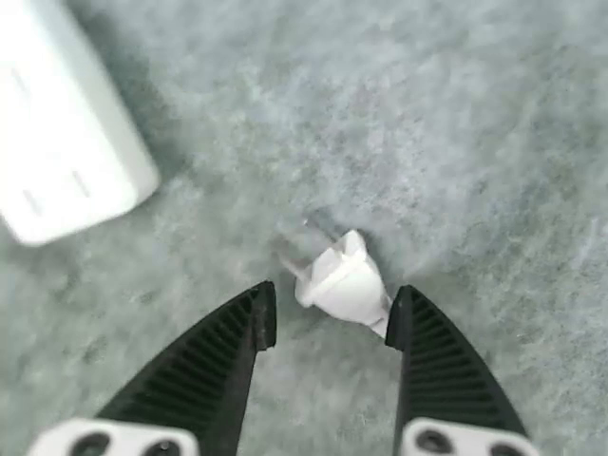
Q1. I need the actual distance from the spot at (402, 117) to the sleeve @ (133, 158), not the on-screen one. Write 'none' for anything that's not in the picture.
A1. none

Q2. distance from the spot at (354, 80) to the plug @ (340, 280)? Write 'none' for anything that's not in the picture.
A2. 2.1in

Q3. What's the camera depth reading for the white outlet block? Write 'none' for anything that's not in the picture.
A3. 3.6in

